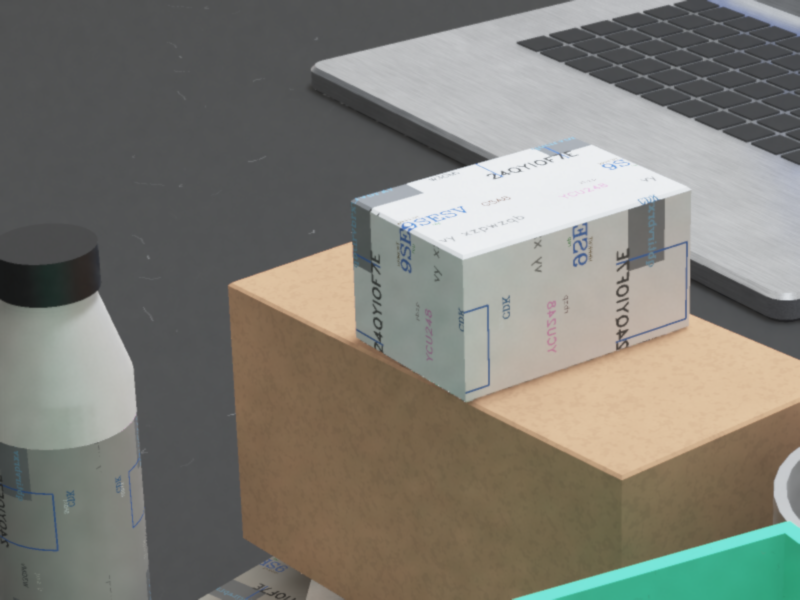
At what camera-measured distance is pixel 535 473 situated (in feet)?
2.239

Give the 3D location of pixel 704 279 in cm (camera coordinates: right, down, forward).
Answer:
(11.7, -0.8, 103.4)

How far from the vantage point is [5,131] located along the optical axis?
1.219m

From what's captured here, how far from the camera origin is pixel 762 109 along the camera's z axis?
1.179 metres

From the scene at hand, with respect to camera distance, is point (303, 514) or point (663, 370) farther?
point (303, 514)

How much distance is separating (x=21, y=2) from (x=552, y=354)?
0.748m

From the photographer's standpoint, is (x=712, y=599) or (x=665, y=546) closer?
(x=712, y=599)

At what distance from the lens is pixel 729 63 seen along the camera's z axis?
4.057ft

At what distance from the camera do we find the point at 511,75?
4.046ft

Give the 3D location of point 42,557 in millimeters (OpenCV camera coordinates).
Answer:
(-102, 74, 768)

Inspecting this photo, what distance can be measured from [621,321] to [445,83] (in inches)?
20.47

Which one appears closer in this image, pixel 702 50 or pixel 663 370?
pixel 663 370

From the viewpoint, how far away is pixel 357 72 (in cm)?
124.3

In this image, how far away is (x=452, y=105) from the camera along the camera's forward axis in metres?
1.198

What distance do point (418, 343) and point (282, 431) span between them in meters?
0.080

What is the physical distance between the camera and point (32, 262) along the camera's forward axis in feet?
2.427

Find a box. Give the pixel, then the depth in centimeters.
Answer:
(521, 266), 69.1 centimeters

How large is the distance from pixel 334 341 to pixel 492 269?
0.069 meters
